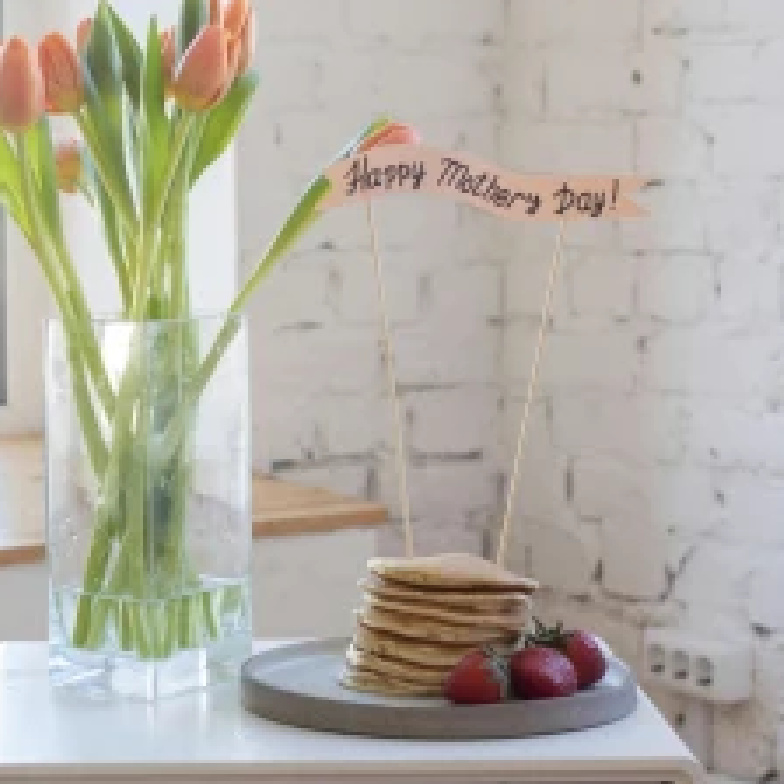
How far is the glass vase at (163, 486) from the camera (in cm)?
174.0
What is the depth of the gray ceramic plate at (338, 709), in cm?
163.2
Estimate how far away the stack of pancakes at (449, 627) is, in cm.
166.6
